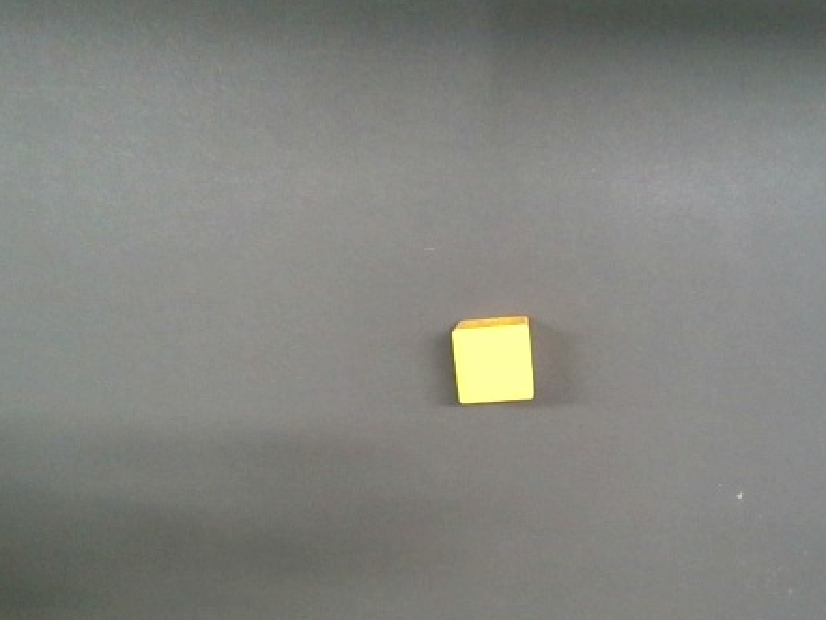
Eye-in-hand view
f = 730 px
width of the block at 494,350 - 5 centimeters
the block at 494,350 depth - 48 centimeters
